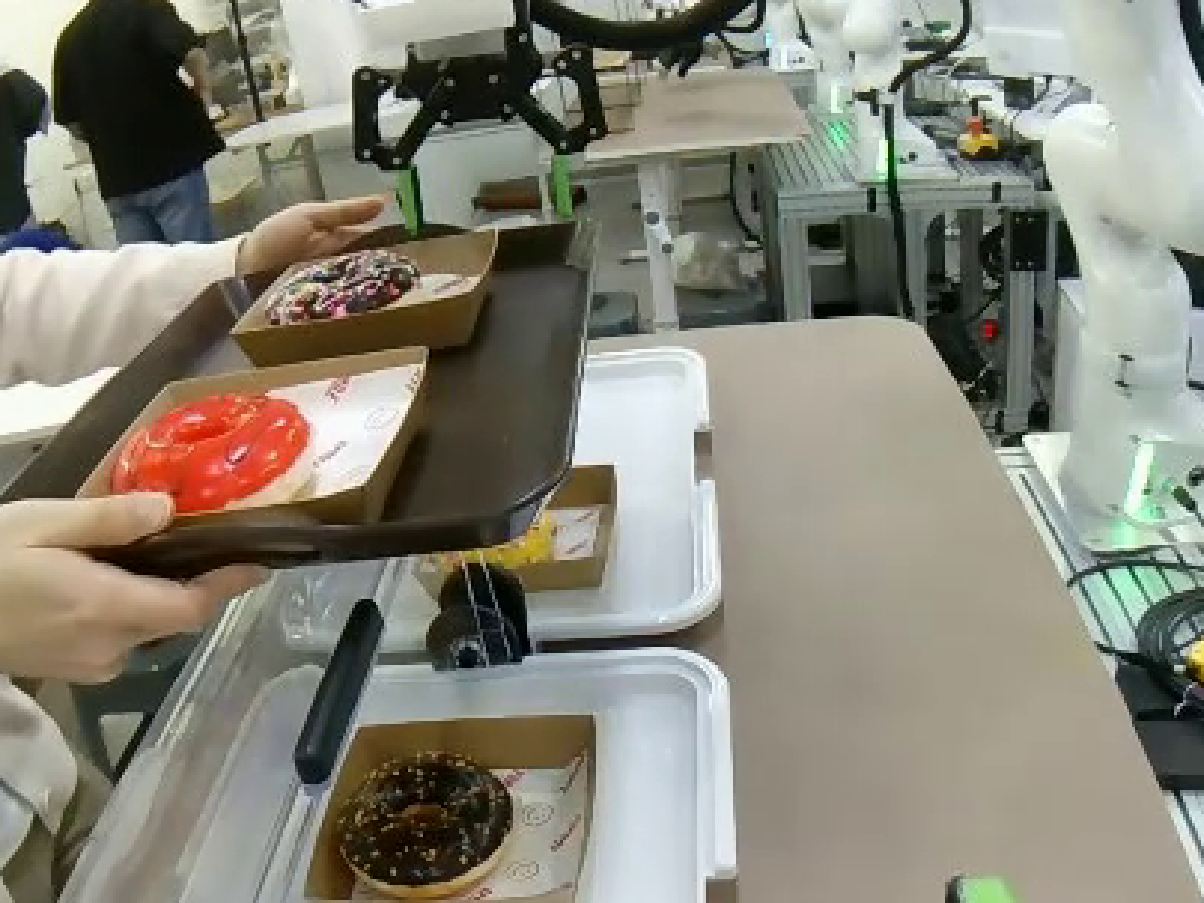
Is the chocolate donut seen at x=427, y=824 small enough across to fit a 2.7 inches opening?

No.

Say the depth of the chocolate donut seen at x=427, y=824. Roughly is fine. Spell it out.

Twenty-two inches.

